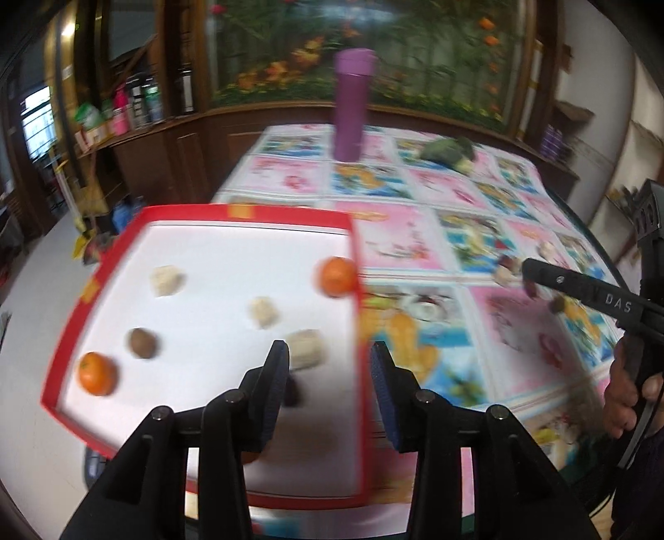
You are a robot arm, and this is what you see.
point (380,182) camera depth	378 mm.
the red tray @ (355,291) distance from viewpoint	203 mm.
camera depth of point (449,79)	932 mm.
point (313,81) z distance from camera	992 mm.
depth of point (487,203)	369 mm.
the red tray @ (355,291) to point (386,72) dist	1322 mm.
